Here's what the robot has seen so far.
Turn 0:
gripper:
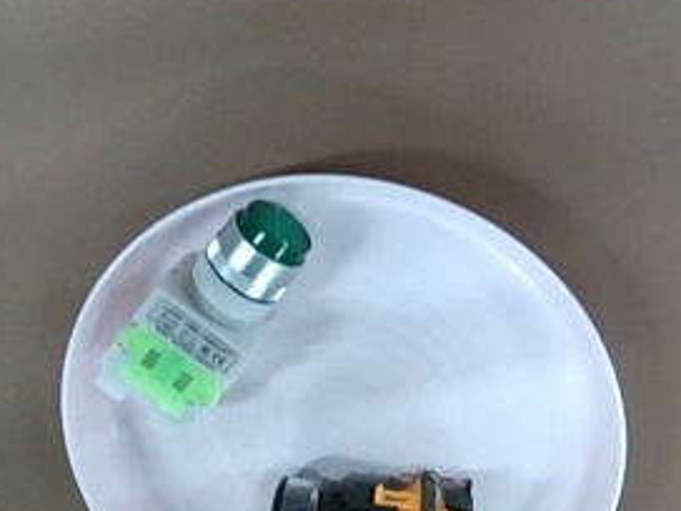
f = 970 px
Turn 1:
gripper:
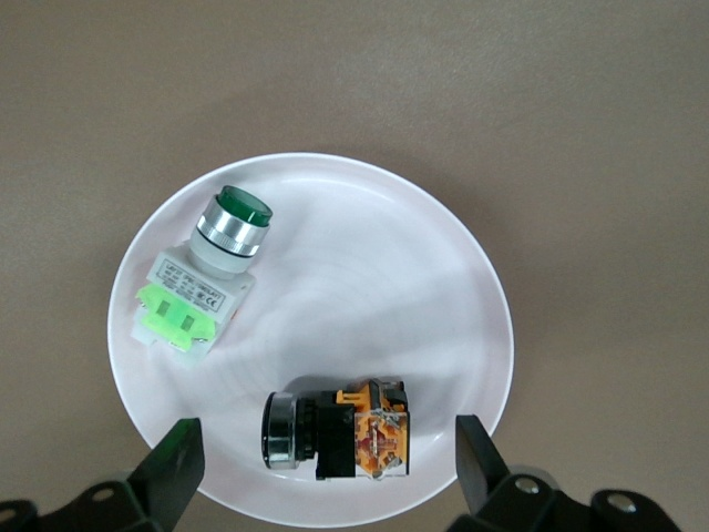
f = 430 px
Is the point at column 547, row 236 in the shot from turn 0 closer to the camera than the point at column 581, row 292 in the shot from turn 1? no
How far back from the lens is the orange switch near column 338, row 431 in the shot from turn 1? 19.2 cm
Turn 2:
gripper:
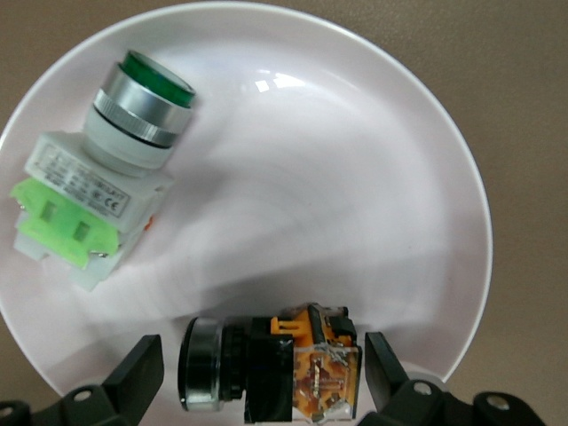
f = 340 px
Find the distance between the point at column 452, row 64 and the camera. 12.1 cm
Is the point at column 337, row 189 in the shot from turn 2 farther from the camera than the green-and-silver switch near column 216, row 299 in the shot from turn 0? no
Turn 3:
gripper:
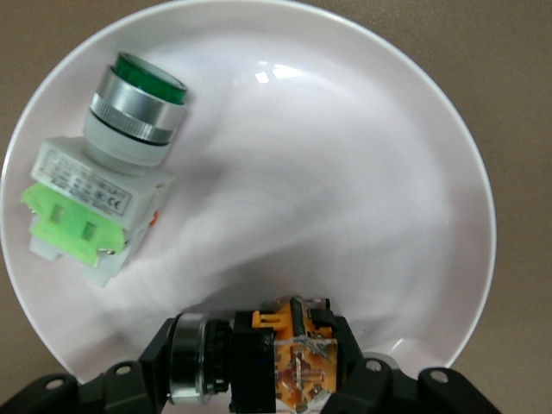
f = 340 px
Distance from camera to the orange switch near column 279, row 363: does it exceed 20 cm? no
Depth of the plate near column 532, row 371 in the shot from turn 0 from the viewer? 31.3 cm
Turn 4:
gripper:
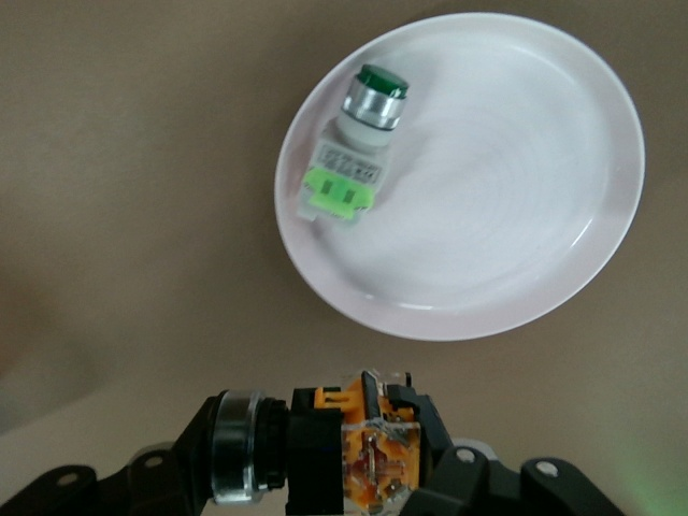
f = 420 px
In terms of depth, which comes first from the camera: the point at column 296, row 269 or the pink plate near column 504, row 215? the pink plate near column 504, row 215
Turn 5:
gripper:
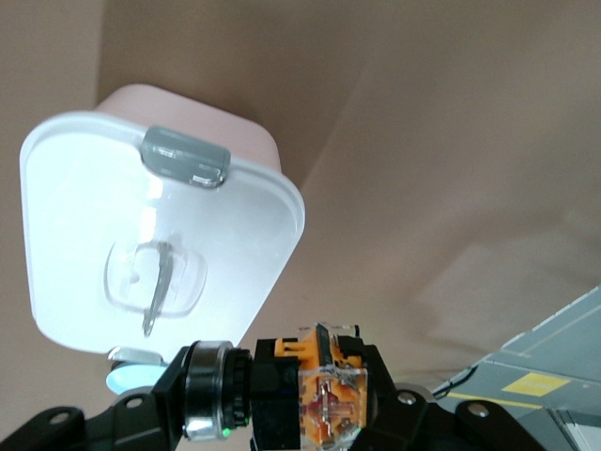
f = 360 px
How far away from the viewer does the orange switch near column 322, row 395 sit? 12.3 cm
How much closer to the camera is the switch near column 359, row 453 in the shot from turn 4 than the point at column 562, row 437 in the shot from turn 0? 19.5 cm
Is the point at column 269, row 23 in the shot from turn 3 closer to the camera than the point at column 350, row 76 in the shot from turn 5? yes
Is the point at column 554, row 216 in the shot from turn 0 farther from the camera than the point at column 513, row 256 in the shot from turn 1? yes
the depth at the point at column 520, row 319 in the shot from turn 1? 20.3 cm
